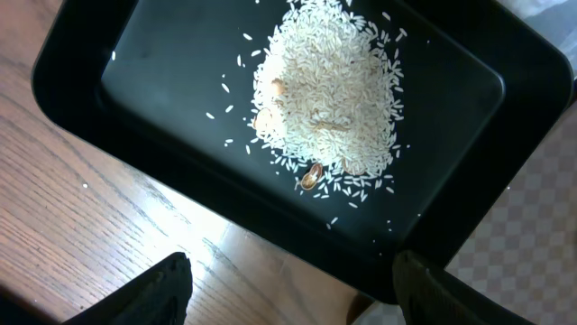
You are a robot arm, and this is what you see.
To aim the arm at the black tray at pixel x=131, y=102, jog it 10.8 cm left and 2.2 cm up.
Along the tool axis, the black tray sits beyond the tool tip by 12.5 cm.
